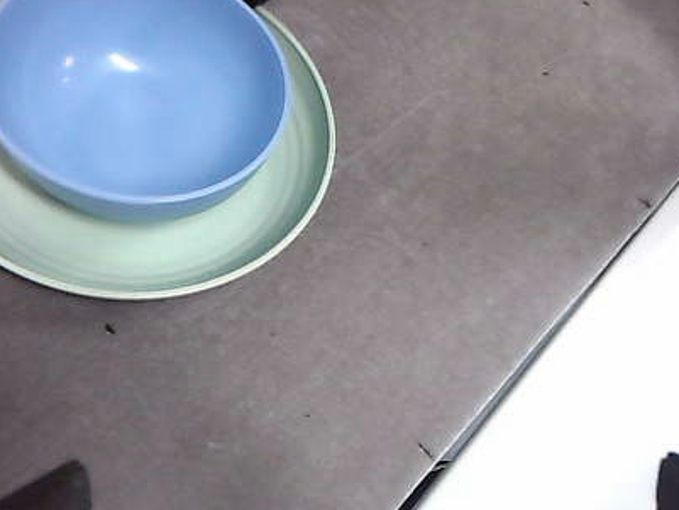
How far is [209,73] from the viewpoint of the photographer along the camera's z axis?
412 mm

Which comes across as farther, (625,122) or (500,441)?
(625,122)

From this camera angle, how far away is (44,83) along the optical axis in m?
0.39

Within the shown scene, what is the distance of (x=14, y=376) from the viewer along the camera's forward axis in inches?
13.43

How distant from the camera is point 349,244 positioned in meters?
0.41

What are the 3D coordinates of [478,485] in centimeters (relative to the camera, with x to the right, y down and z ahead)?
(6.6, 11.0, 36.0)

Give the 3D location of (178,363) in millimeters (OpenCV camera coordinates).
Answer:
(-75, 51, 360)

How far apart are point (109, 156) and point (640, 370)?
0.985 ft

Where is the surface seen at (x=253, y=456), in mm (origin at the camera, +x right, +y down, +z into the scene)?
(-39, 91, 346)

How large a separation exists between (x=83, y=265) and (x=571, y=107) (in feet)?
1.02

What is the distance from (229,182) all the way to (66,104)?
4.31 inches

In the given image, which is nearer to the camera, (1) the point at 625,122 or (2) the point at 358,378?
(2) the point at 358,378

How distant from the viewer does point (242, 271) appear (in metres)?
0.37

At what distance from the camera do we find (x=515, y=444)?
374 millimetres

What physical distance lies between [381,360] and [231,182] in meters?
0.12

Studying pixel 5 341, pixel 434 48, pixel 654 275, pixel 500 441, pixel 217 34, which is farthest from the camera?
pixel 434 48

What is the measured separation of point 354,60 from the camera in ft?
1.53

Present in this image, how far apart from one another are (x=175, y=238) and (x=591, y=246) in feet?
0.77

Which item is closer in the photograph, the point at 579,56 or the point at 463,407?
the point at 463,407

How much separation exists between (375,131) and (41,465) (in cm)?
24.7

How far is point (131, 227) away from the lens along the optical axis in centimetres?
37.8

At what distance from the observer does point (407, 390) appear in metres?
0.38

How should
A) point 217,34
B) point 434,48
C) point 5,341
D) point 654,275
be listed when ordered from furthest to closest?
1. point 434,48
2. point 654,275
3. point 217,34
4. point 5,341
